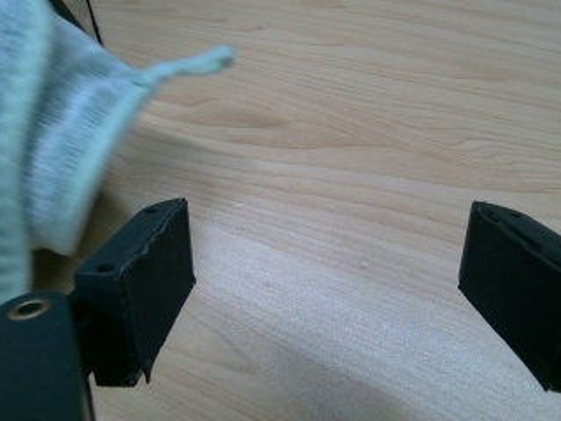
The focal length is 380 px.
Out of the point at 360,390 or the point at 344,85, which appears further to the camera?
the point at 344,85

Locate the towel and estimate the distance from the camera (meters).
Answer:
(2, 149), 0.129 meters

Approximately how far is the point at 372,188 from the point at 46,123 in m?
0.141

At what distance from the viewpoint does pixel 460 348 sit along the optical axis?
0.139 metres

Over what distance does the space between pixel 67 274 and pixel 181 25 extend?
223 millimetres

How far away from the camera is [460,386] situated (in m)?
0.131

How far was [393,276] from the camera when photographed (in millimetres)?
159

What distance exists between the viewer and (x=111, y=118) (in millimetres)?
145

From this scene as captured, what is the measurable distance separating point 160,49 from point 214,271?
0.633 ft

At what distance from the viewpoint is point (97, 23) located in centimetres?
30.5

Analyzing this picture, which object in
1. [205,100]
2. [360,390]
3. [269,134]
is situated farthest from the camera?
[205,100]

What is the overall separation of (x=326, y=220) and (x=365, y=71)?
0.132m

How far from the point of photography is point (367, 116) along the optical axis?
0.225 metres

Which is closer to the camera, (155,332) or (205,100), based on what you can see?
(155,332)

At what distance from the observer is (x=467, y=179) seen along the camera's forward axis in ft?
0.629

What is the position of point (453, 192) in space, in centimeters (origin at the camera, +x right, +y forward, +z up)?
(8.6, 18.7, 0.9)

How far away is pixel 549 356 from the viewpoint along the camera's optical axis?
68 mm

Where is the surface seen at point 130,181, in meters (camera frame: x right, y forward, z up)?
(-0.076, 0.196, 0.015)
